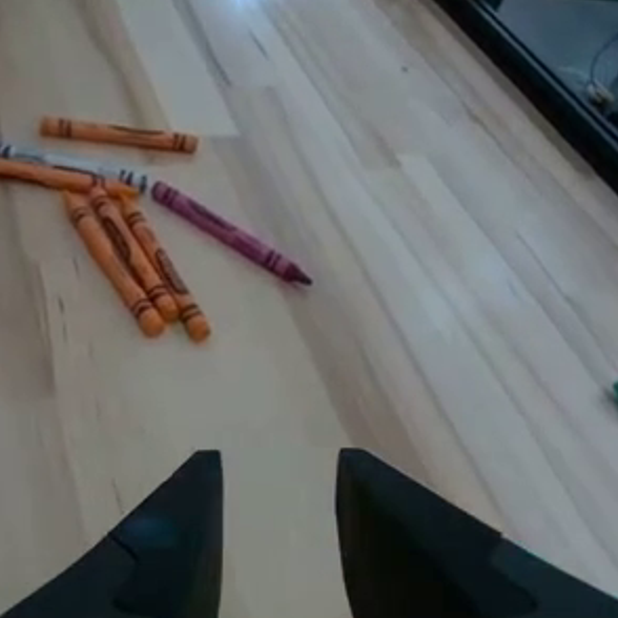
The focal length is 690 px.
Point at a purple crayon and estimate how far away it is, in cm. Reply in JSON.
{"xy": [171, 198], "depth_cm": 33.8}
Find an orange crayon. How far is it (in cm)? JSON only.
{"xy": [101, 240], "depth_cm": 30.8}
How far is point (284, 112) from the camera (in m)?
0.422
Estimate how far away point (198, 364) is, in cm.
28.4
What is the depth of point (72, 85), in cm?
39.1
